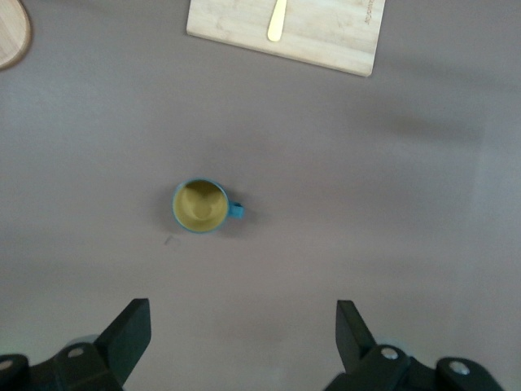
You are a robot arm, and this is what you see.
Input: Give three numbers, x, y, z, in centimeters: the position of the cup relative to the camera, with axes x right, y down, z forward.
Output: (-10.7, 1.3, 55.2)
